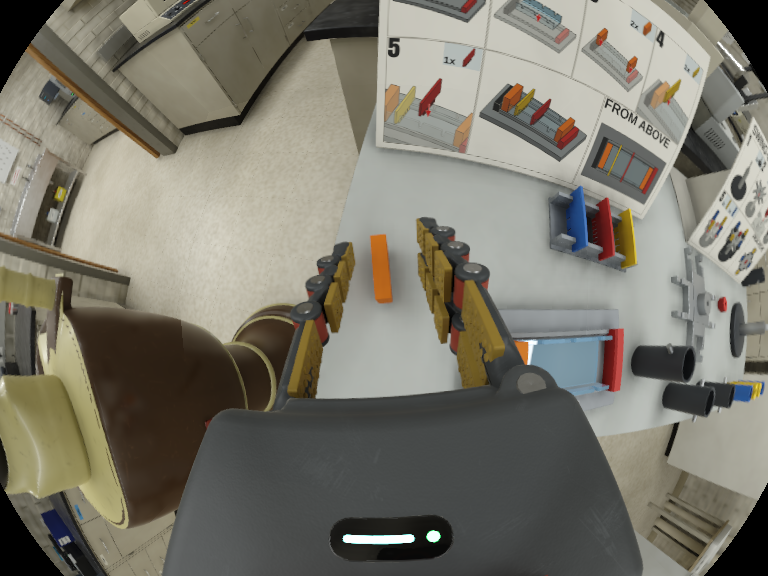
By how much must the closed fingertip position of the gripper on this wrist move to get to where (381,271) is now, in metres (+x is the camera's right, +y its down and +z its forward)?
(-0.004, 0.003, 0.056)

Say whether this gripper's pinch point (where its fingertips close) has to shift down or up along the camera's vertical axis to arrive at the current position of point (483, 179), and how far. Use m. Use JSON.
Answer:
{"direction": "up", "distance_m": 0.113}

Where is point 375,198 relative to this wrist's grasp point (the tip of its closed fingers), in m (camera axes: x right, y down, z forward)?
(-0.011, -0.084, 0.113)

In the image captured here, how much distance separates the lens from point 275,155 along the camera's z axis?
1.294 metres

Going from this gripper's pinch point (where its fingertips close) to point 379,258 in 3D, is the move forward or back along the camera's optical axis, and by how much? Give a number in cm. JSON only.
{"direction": "forward", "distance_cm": 5.8}

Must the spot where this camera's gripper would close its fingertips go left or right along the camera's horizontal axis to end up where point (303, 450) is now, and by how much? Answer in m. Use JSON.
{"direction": "left", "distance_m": 0.017}

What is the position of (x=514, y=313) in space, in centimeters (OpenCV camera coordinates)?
(13.1, 2.6, 23.7)

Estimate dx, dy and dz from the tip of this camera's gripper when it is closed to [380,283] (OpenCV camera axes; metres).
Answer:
(-0.004, 0.013, 0.055)

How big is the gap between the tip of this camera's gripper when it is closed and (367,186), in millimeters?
154

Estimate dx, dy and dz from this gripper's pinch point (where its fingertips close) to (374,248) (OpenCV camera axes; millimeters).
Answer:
(-10, -18, 60)

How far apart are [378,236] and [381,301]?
0.060 metres

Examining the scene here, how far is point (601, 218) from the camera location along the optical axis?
0.764 ft

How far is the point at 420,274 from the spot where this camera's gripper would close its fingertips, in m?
0.028

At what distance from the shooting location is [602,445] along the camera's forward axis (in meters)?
0.920

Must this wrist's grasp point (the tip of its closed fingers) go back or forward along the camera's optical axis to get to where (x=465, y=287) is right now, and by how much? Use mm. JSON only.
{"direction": "back", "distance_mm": 72}

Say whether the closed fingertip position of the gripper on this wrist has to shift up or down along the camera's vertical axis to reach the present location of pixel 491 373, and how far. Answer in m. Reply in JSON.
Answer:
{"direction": "down", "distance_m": 0.041}

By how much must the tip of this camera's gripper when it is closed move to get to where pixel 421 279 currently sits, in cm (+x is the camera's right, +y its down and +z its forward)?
(2.4, 1.1, 0.9)

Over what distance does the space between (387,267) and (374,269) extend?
0.011 meters

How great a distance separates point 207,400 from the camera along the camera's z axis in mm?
310

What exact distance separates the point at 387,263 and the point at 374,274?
1.5cm
